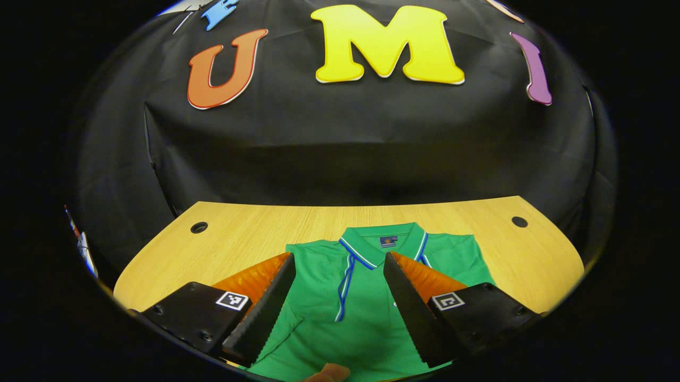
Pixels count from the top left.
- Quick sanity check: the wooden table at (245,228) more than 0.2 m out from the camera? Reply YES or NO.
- YES
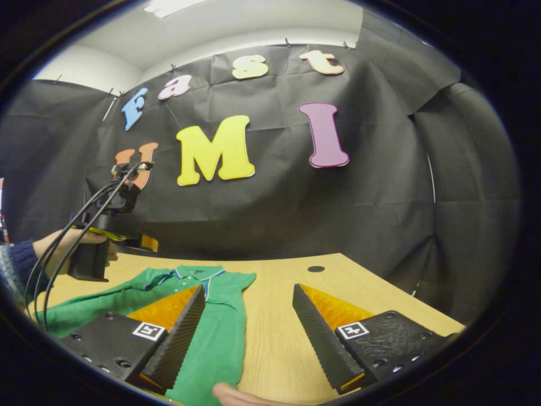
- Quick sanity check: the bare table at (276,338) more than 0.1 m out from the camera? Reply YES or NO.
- YES
